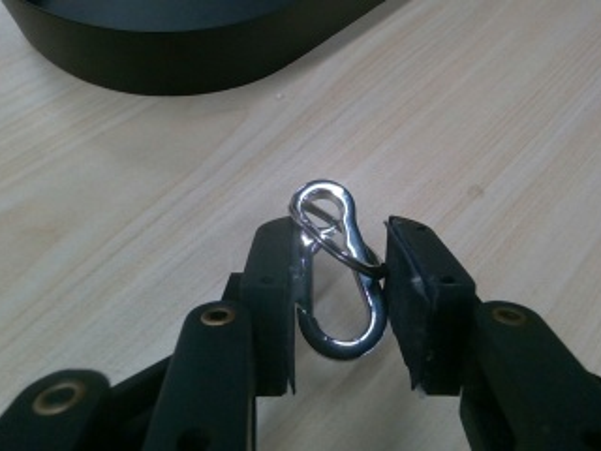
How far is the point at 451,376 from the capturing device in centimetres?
7.8

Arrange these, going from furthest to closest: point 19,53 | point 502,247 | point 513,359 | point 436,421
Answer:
1. point 19,53
2. point 502,247
3. point 436,421
4. point 513,359

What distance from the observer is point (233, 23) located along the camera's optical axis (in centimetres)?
14.1

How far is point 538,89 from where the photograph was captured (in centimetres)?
17.9

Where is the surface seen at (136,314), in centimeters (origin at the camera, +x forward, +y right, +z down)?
(12.6, -5.1, 2.8)

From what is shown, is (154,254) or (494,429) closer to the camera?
(494,429)

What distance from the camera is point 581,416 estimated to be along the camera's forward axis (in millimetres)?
50

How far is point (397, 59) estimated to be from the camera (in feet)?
0.59

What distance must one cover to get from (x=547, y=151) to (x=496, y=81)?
0.128 feet

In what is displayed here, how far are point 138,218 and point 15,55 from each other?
9.6cm

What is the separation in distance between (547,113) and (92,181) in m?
0.18

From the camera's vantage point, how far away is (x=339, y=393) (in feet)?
0.39

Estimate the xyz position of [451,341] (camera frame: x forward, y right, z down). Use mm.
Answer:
(75, 28, 21)

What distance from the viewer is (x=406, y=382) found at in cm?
12.2

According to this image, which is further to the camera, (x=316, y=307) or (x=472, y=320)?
(x=316, y=307)

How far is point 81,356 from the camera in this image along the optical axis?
120mm

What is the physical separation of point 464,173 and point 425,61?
0.06m

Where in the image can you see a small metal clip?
(337, 269)
